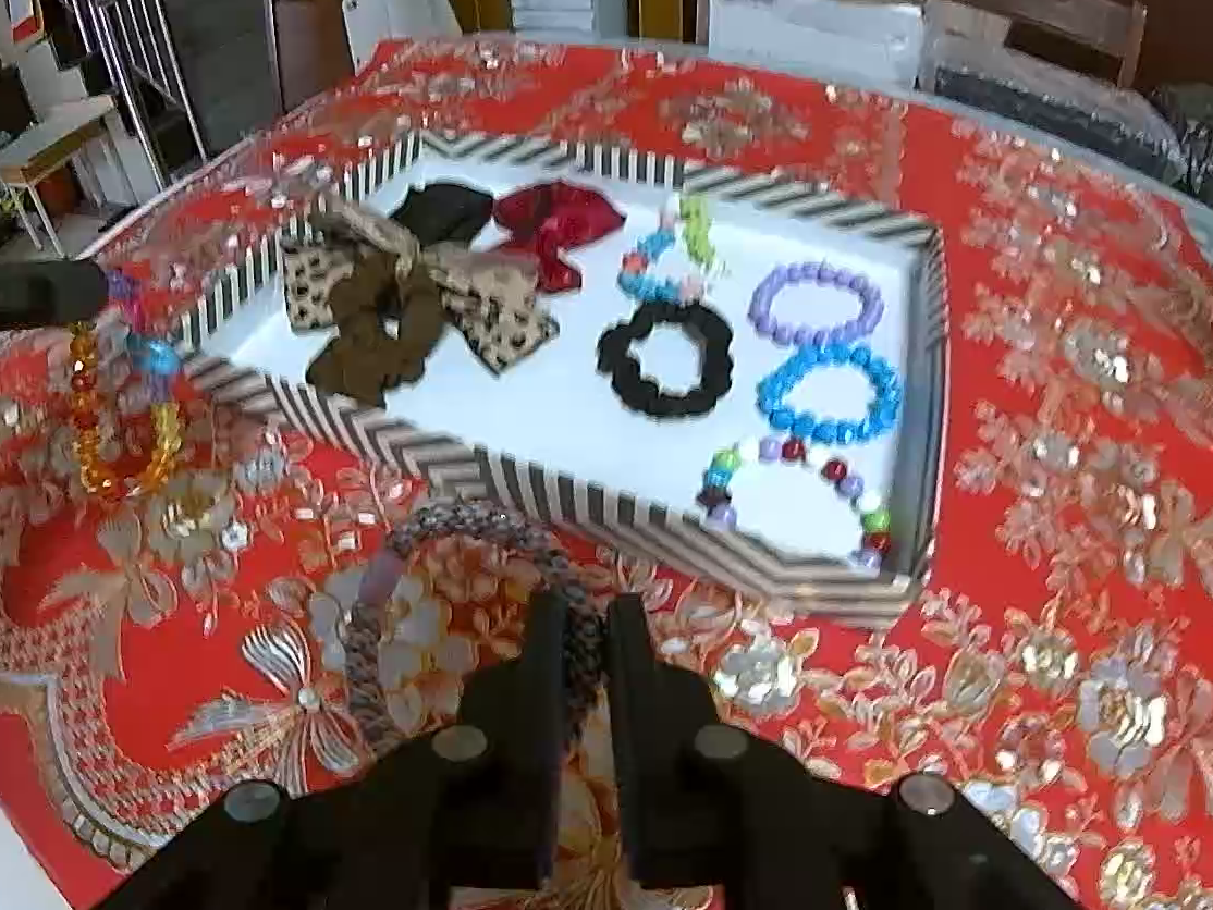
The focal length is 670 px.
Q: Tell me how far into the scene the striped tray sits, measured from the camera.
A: approx. 23.4 centimeters
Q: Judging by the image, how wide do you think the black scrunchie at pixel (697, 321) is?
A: approx. 5.7 centimeters
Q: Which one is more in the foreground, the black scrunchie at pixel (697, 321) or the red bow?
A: the black scrunchie
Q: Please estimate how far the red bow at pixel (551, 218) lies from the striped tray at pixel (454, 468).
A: approx. 17.4 centimeters
